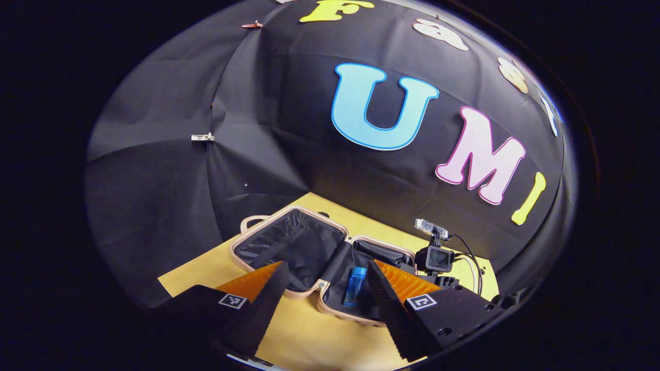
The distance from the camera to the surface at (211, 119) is 0.475 meters.
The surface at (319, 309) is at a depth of 0.261 meters.
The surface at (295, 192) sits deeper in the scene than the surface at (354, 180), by 0.169 meters.
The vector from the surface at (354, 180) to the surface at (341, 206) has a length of 0.202 meters.
